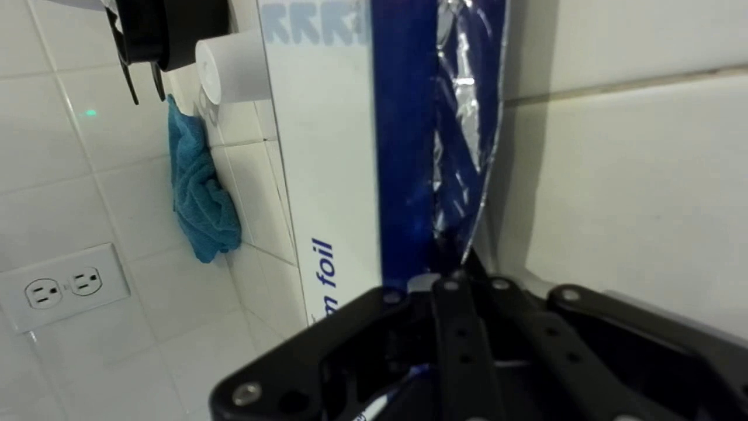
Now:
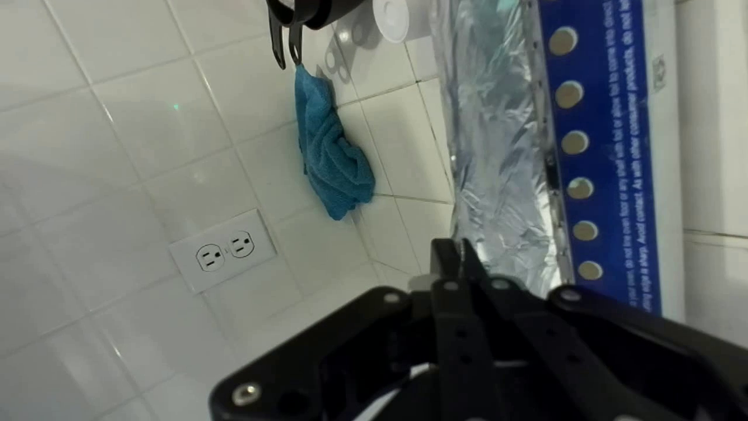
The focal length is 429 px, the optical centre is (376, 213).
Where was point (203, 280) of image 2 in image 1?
[30, 318]
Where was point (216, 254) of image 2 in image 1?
[52, 290]
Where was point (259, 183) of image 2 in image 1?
[119, 216]
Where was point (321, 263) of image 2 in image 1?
[183, 307]
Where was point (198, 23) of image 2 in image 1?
[68, 40]
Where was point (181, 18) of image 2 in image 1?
[47, 32]
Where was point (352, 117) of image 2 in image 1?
[221, 161]
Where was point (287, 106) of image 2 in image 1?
[164, 138]
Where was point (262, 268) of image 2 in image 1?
[110, 308]
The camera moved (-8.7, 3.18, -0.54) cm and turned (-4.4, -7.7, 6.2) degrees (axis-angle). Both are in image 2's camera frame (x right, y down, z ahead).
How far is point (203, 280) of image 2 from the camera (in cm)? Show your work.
Match in image 1: (30, 318)
Lens distortion: small
Without the rotation = (30, 318) rotated by (4.4, 7.7, -6.2) degrees = (131, 306)
Disparity in x = 131 - 203 = -72 px
Pixels from centre = 131 - 376 = -245 px
Depth = (focal length * move right - pixels from centre * move ahead) / disparity = (429 * (-8.7) - (-245) * (-0.54)) / (-72) = (-3732.3 - 132.3) / (-72) = -3864.6 / (-72) = 53.7 cm
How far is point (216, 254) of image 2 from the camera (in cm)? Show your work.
Match in image 1: (52, 290)
Lens distortion: small
Without the rotation = (52, 290) rotated by (4.4, 7.7, -6.2) degrees = (145, 280)
Disparity in x = 145 - 216 = -71 px
Pixels from centre = 145 - 376 = -231 px
Depth = (focal length * move right - pixels from centre * move ahead) / disparity = (429 * (-8.7) - (-231) * (-0.54)) / (-71) = (-3732.3 - 124.74) / (-71) = -3857.04 / (-71) = 54.3 cm
